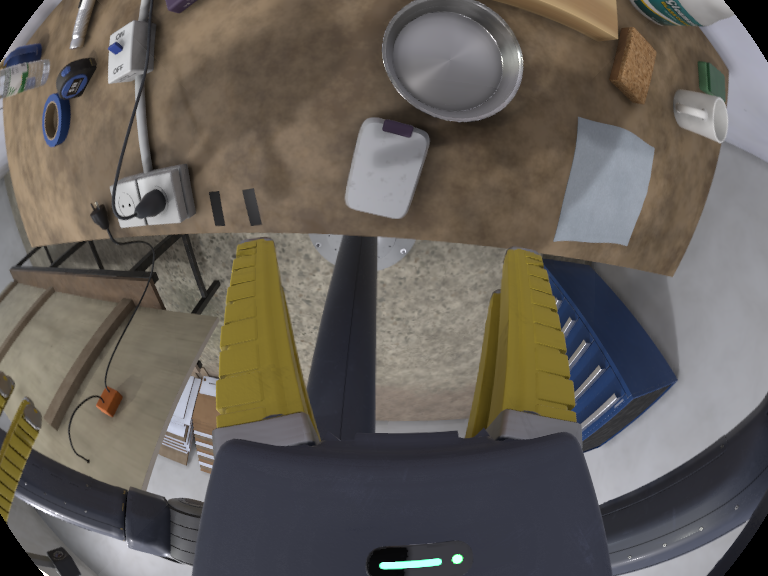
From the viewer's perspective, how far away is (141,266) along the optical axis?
77.8 centimetres

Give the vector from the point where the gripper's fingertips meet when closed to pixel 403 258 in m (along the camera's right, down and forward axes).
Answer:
(0.098, -0.146, 1.256)

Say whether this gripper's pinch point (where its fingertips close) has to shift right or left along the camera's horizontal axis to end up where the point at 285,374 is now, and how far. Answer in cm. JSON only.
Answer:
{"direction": "left", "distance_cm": 3.1}

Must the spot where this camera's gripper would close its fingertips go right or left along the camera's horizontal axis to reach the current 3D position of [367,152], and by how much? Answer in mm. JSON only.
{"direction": "left", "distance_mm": 22}

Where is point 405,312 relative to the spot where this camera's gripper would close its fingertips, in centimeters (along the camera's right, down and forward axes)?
(12.7, 15.8, 148.6)

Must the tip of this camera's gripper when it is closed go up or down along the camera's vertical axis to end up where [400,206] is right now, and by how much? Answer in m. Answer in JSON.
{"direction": "up", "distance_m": 0.086}

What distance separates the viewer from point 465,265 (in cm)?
143.0

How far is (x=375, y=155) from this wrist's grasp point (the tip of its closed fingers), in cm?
17.8

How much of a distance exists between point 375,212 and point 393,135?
92mm

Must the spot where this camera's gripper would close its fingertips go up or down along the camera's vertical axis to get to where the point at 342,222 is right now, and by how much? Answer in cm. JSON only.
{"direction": "up", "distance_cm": 7.9}

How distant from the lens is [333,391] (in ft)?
1.526

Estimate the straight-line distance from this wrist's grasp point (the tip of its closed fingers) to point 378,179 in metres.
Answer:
0.174

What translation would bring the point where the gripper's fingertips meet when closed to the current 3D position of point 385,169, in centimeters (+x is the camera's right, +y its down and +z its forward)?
(-0.2, -12.1, 12.7)

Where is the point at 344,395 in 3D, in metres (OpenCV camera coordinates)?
(-0.072, 0.197, 0.462)

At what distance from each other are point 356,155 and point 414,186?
73 millimetres

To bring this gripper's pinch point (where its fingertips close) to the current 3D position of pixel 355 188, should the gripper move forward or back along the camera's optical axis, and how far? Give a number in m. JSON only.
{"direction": "forward", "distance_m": 0.139}

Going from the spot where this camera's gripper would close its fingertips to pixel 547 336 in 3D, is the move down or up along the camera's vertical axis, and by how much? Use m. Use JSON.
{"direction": "down", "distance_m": 0.025}

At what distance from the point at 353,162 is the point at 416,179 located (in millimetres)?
72

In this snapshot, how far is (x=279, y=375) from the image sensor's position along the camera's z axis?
0.067 m

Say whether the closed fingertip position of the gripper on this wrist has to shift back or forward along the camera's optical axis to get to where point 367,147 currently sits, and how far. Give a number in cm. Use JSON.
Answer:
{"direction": "forward", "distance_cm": 11.1}
